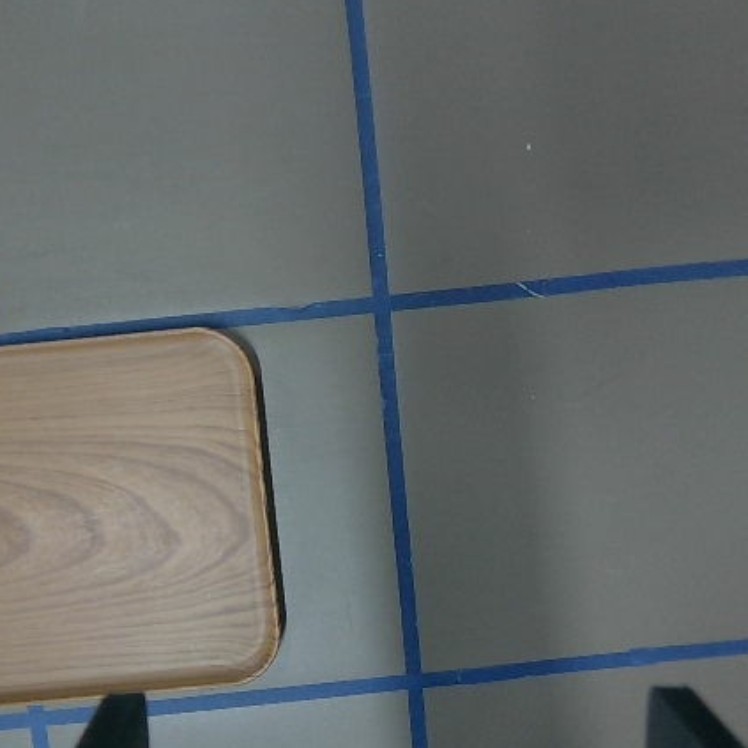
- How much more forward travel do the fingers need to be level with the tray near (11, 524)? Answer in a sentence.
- Looking down the gripper's axis, the fingertips are behind the tray by 0.346 m.
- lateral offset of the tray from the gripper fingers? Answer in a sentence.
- Measured left/right from the fingertips, the tray sits 0.213 m to the left.
